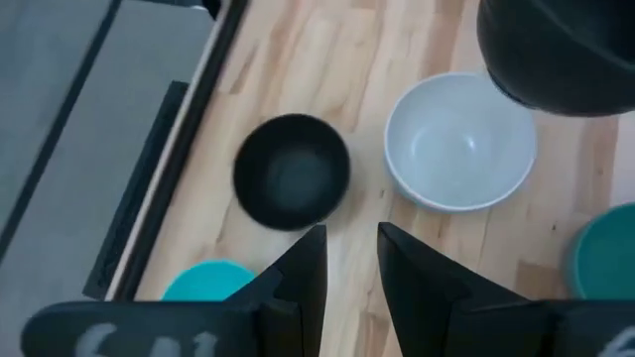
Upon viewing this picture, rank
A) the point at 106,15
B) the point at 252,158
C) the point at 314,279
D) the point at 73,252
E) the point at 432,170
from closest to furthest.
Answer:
1. the point at 314,279
2. the point at 432,170
3. the point at 252,158
4. the point at 73,252
5. the point at 106,15

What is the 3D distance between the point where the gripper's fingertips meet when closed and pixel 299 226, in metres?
0.275

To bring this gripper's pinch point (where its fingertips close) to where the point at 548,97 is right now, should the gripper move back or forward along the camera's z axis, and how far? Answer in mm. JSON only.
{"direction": "forward", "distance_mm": 87}

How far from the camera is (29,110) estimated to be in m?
1.759

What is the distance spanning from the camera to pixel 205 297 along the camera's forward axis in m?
0.419

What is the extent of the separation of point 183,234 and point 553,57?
47.6 centimetres

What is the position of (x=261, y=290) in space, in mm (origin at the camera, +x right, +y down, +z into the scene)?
(-11, 21, 62)

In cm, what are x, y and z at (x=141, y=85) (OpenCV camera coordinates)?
(-93.8, -50.3, 166.7)

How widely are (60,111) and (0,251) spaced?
0.755 metres

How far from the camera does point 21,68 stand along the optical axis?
1.848m

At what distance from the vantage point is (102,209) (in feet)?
4.988

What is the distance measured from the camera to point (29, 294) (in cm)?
148.2

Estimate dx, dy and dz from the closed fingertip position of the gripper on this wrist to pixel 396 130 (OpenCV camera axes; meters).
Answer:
(0.076, -0.078, 0.256)

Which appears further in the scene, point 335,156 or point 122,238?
point 122,238

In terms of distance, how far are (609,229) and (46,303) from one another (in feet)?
6.517

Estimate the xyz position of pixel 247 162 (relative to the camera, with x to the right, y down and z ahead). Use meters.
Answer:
(-0.097, -0.026, 0.424)

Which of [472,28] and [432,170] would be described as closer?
[432,170]

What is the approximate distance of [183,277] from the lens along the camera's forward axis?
1.272 ft

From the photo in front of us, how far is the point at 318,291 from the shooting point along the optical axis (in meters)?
0.078

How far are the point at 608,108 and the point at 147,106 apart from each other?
181.6 centimetres

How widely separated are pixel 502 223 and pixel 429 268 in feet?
1.307

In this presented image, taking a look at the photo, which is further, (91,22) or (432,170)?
(91,22)

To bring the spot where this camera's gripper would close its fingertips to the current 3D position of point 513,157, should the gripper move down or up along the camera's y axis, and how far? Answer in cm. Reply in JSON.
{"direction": "up", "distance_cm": 4.6}

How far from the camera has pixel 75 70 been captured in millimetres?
1773

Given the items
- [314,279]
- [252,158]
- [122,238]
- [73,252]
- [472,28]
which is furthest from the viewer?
[73,252]

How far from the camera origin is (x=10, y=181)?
1.657 metres

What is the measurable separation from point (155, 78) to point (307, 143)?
1557mm
